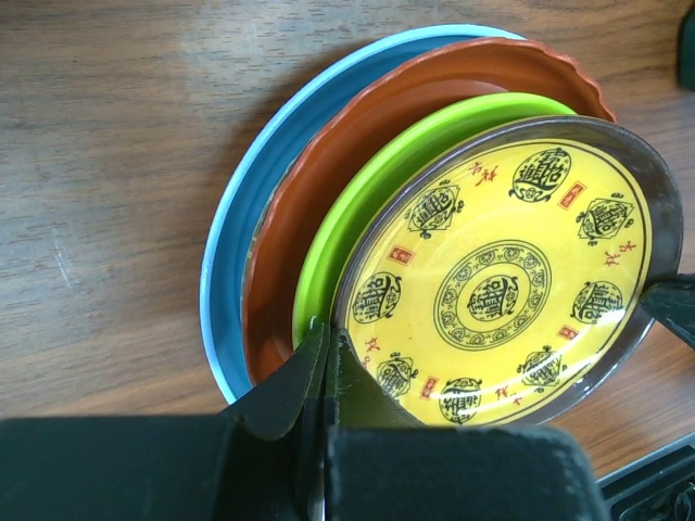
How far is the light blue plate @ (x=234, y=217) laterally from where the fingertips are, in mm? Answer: left 30 mm
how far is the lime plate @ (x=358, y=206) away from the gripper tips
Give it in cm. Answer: 4.8 cm
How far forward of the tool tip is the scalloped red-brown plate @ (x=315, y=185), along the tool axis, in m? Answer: 0.022 m
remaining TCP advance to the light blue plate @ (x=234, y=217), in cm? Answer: 2.1 cm
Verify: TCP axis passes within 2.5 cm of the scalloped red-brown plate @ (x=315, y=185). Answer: nope
